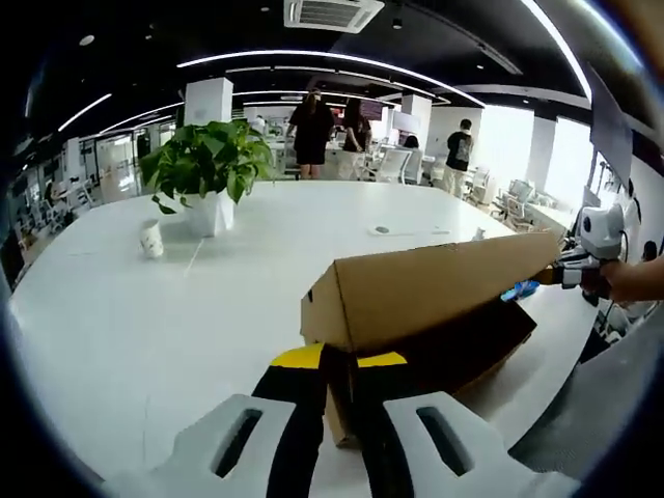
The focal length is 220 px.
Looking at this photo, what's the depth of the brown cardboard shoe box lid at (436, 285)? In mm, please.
Roughly 102 mm
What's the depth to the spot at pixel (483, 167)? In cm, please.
Roughly 400.2 cm
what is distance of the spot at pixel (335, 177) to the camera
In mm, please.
Roughly 3079 mm
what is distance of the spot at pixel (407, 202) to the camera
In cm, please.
Roughly 89.0 cm
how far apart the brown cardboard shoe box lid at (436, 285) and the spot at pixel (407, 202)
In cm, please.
Roughly 84.9 cm
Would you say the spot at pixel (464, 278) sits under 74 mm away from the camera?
No
